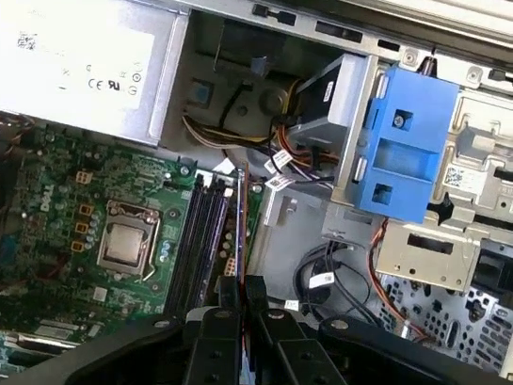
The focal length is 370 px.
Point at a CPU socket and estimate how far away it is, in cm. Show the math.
Location: (129, 236)
Edges: (124, 272), (136, 205)
Size in pixels = sqrt((136 - 124)^2 + (272 - 205)^2) = 68 px
Actual size: about 6.6 cm
Depth = focal length * actual size / size in pixels = 370 * 6.6 / 68 = 35.9 cm
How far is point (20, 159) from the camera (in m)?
0.33
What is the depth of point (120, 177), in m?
0.36
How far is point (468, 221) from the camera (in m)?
0.22
